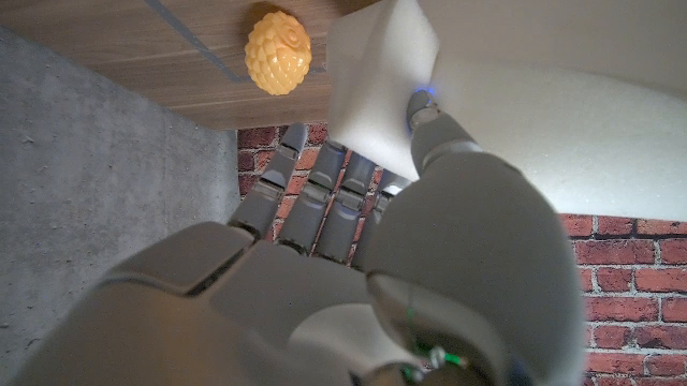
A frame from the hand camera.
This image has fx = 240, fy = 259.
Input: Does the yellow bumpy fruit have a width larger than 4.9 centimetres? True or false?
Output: true
